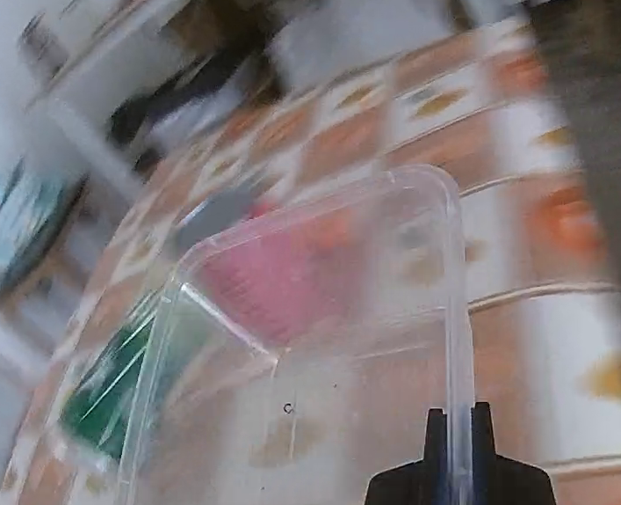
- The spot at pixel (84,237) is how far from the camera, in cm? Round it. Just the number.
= 167
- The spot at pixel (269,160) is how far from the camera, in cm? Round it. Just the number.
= 60
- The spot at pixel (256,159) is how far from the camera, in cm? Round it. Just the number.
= 62
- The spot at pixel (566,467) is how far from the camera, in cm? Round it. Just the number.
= 19
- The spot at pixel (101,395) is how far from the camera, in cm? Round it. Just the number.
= 33
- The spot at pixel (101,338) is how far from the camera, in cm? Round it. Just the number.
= 56
